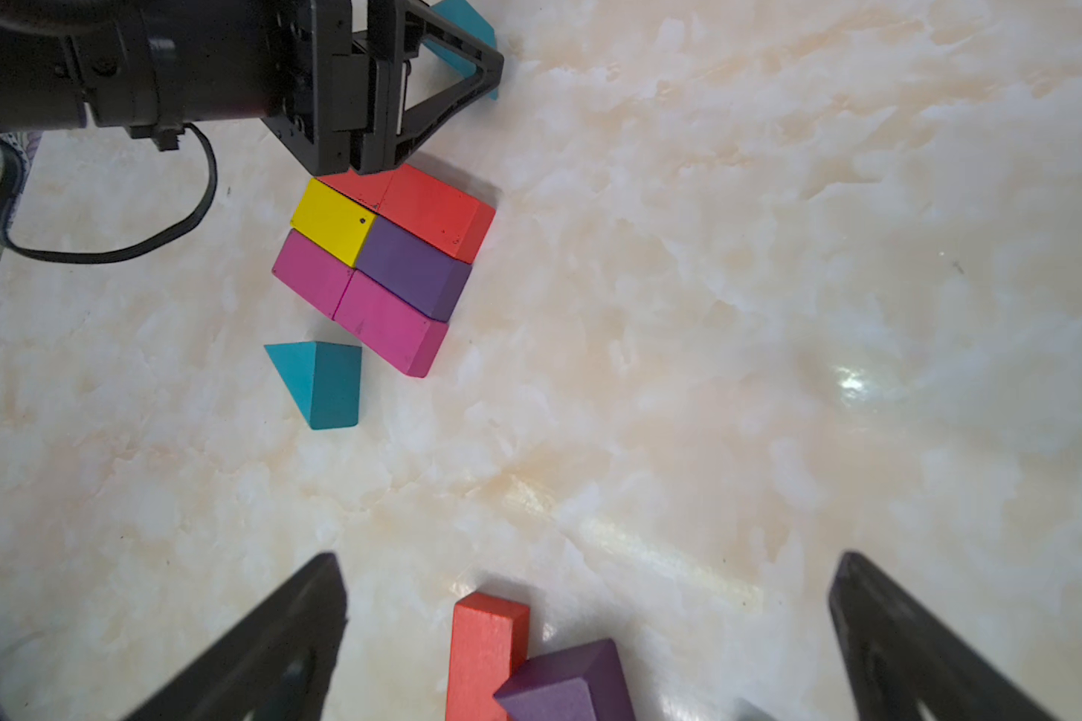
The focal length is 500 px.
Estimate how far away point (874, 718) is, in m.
0.081
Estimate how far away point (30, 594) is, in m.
0.356
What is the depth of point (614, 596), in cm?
20.4
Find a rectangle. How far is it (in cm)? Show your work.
Pixel: (376, 314)
Edge pixels: (373, 349), (403, 300)
Span in the image = sqrt((403 - 373)**2 + (349 - 300)**2) = 57 px
Real span ~ 2.8 cm
Distance = focal length * real span / span in the image = 500 * 2.8 / 57 = 24.6 cm
